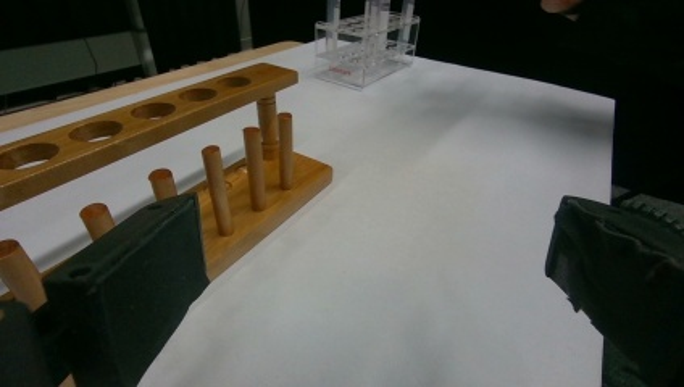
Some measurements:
- more distant: the point at (336, 31) or the point at (391, 308): the point at (336, 31)
- more distant: the point at (291, 54) or the point at (413, 187): the point at (291, 54)
- more distant: the point at (136, 162) or the point at (426, 229): the point at (136, 162)
- depth of the point at (613, 233): 0.07 meters
